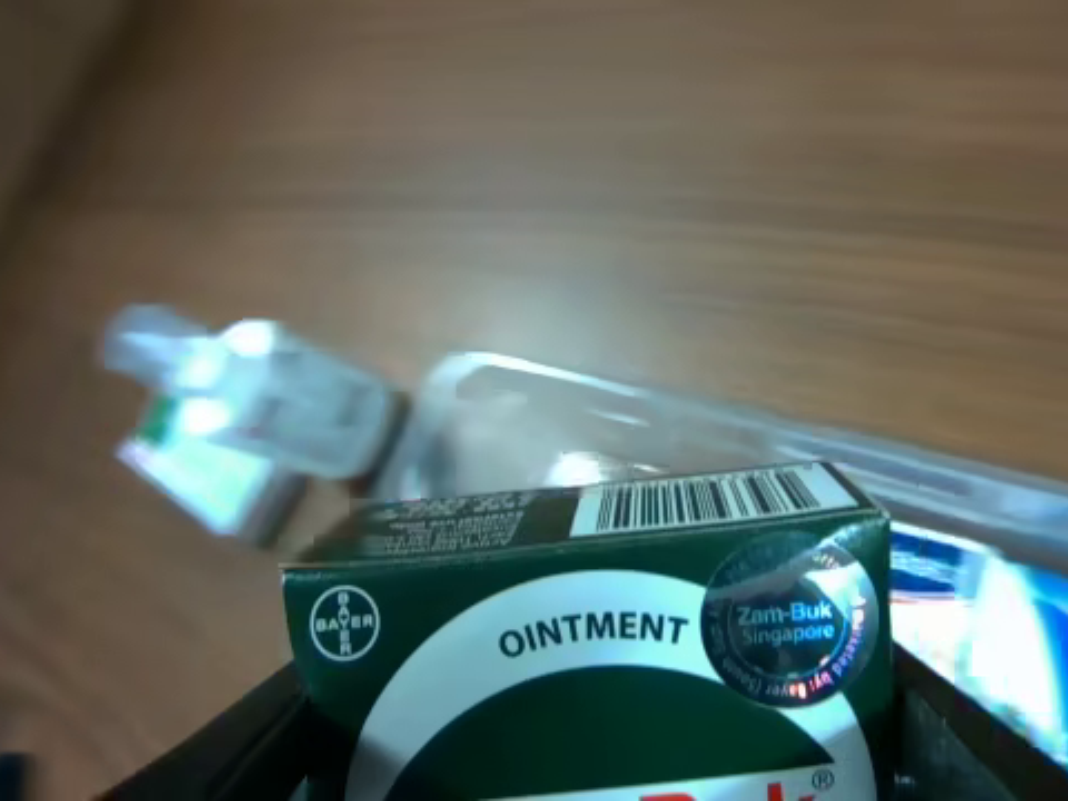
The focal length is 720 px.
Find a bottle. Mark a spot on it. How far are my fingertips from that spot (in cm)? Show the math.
Where the fingertips would meet: pixel (626, 662), depth ≈ 9.5 cm
Bottle: pixel (274, 399), depth ≈ 34.1 cm
Forward = object depth - fingertip depth = 34.1 - 9.5 = 24.6 cm
Right of the fingertips ≈ -16.7 cm
Down from the fingertips ≈ -3.4 cm
Total distance = sqrt(forward^2 + right^2 + down^2) = sqrt(24.6^2 + (-16.7)^2 + (-3.4)^2) = 29.9 cm
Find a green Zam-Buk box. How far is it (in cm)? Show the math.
Position in the image: (612, 641)
Opposite edges: (290, 631), (888, 631)
Apparent size = 888 - 290 = 598 px
Real size ≈ 6.3 cm
Depth = focal length * real size / apparent size = 720 * 6.3 / 598 = 7.6 cm
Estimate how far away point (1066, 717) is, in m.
0.228
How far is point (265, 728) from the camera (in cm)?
6.5
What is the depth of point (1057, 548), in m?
0.275
